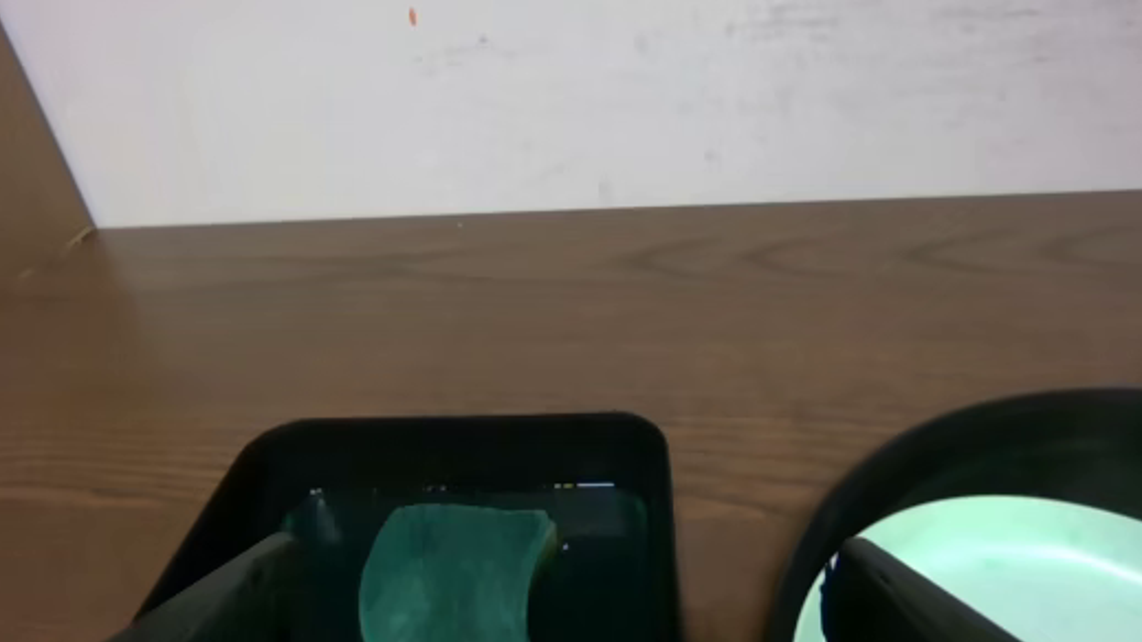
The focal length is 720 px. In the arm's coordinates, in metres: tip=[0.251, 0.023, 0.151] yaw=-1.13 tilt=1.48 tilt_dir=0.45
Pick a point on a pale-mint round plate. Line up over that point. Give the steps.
Pale-mint round plate: pixel (1092, 574)
Going straight down, the gripper lands: below the image
Error right in the image ≈ 0.186 m
Error up in the image ≈ 0.115 m
Image right, in the arm's axes = (cos(yaw), sin(yaw)) = (cos(-1.13), sin(-1.13)) = (0.427, -0.904)
Image up, in the arm's axes = (-sin(yaw), cos(yaw)) = (0.904, 0.427)
Move = error right × image right + error up × image up = 0.186 × (0.427, -0.904) + 0.115 × (0.904, 0.427) = (0.183, -0.119) m
Target = tip + move = (0.251, 0.023) + (0.183, -0.119) = (0.434, -0.096) m
Length of the move = √(0.183² + (-0.119)²) = 0.218 m
Lined up already (within 0.02 m)? 0.218 ≥ 0.02, so no
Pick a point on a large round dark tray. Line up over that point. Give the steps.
Large round dark tray: pixel (962, 443)
Going straight down, the gripper lands: below the image
Error right in the image ≈ 0.169 m
Error up in the image ≈ 0.185 m
Image right, in the arm's axes = (cos(yaw), sin(yaw)) = (cos(-1.13), sin(-1.13)) = (0.427, -0.904)
Image up, in the arm's axes = (-sin(yaw), cos(yaw)) = (0.904, 0.427)
Move = error right × image right + error up × image up = 0.169 × (0.427, -0.904) + 0.185 × (0.904, 0.427) = (0.239, -0.074) m
Target = tip + move = (0.251, 0.023) + (0.239, -0.074) = (0.490, -0.051) m
Length of the move = √(0.239² + (-0.074)²) = 0.250 m
Lined up already (within 0.02 m)? 0.250 ≥ 0.02, so no
